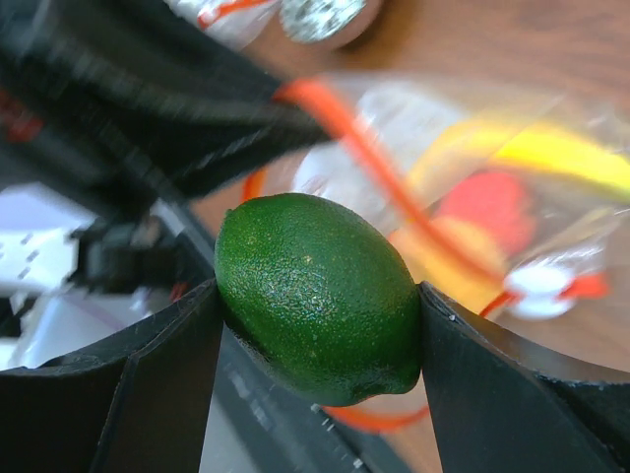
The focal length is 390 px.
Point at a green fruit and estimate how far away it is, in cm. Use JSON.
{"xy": [318, 291], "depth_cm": 11.7}
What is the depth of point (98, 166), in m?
0.11
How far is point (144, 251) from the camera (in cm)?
48.0
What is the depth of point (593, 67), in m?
0.29
